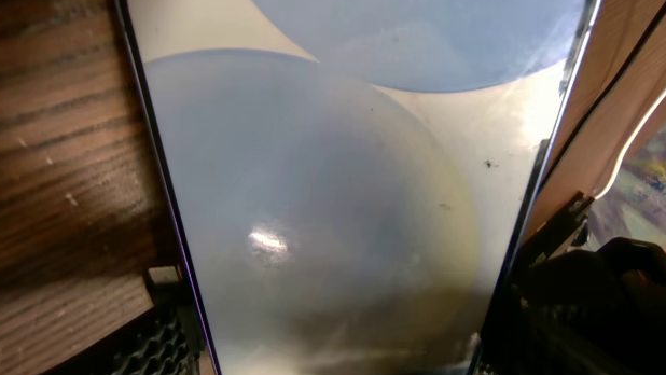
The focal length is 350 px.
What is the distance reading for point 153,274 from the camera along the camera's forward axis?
0.099m

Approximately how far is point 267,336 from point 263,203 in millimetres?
42

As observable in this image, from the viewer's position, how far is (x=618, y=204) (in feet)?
2.470

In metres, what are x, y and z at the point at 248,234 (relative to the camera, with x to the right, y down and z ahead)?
(-0.019, 0.011, 0.079)

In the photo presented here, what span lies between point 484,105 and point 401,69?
18mm

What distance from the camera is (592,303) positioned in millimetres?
111

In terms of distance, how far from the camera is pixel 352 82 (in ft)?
0.210

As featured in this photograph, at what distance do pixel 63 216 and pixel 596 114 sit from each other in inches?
14.73

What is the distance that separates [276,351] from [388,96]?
7.6 centimetres

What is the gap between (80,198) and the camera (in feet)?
0.248

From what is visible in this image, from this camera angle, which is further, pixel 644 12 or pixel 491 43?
pixel 644 12

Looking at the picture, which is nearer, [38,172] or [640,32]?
[38,172]

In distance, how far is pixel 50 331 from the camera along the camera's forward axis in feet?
0.289

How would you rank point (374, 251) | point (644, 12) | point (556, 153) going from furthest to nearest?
point (556, 153)
point (644, 12)
point (374, 251)

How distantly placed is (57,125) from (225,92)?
3.3 centimetres

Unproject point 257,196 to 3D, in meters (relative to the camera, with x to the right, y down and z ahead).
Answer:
(-0.016, 0.002, 0.075)

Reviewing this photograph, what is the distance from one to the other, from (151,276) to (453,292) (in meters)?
0.082

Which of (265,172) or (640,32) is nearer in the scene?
(265,172)

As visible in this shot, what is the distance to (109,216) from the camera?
8.2 cm

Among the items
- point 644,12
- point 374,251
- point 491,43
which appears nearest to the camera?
point 491,43

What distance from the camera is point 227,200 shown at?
7.5cm

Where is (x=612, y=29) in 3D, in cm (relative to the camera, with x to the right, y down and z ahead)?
(17.6, -9.9, 21.9)

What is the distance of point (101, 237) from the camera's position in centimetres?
8.4
